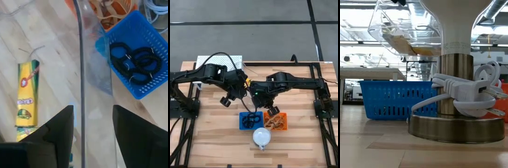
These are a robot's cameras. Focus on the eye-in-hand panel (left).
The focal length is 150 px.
Relative to the gripper, the yellow crayon box located at column 27, row 93 is on the left.
The along-axis distance from the fingertips to the yellow crayon box located at column 27, row 93 works out to 10.9 cm.
